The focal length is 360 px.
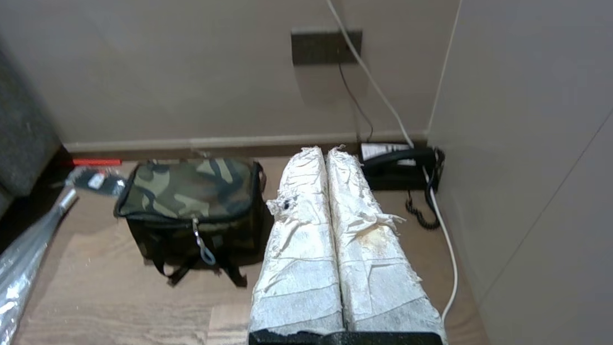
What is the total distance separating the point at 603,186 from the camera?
1.474ft

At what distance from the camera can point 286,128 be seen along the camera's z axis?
1.09m

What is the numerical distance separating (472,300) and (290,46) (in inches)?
28.97

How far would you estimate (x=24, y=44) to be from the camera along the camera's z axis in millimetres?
882

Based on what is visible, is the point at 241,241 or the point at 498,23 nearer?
the point at 498,23

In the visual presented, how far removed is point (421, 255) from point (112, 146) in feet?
3.20

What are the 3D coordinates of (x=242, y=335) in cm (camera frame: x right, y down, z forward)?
(-13.9, 35.2, 75.6)

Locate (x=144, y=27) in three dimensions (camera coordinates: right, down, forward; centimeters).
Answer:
(-39.7, -35.4, 86.2)

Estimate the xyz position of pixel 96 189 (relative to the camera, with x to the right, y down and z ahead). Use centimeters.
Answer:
(-64.4, 5.2, 106.5)

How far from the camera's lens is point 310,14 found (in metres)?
0.85

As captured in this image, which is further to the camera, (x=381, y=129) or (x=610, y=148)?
(x=381, y=129)

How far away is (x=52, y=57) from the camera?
91.0cm

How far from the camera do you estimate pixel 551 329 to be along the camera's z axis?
54.5cm

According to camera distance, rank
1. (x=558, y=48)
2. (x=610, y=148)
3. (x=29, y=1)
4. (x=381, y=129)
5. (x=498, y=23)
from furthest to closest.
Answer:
(x=381, y=129), (x=29, y=1), (x=498, y=23), (x=558, y=48), (x=610, y=148)

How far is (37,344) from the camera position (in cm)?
75.0

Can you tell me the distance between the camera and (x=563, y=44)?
519 millimetres

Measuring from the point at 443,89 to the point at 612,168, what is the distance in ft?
1.86

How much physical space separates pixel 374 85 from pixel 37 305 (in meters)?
1.01

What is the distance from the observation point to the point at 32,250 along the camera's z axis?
2.924 ft

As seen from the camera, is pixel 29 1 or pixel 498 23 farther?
pixel 29 1

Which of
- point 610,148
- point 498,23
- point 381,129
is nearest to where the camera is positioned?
point 610,148

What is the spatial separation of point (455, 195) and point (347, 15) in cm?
50.9

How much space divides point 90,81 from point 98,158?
0.936ft
